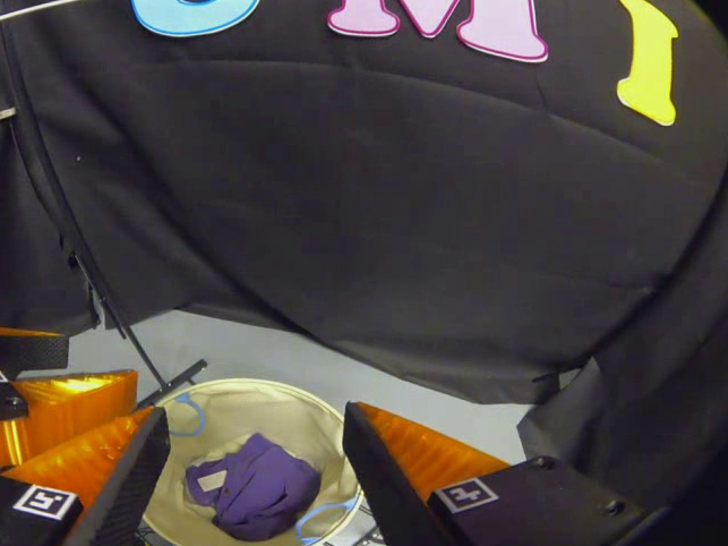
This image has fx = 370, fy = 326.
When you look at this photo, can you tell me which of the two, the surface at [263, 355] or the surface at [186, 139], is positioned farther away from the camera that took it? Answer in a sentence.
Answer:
The surface at [263, 355] is the more distant one.
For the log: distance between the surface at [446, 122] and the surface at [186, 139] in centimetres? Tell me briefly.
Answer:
Straight line: 43.5 cm.
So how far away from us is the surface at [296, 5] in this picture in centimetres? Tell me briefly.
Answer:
Somewhere near 36.4 cm.
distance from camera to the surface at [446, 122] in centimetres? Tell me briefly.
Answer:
Depth: 45.3 cm.
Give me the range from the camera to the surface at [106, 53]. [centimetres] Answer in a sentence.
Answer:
The camera is 41.0 cm from the surface at [106, 53].
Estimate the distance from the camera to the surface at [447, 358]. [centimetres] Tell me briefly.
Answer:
Roughly 78.5 cm.
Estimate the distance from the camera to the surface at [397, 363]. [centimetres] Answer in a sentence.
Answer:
The camera is 82.8 cm from the surface at [397, 363].
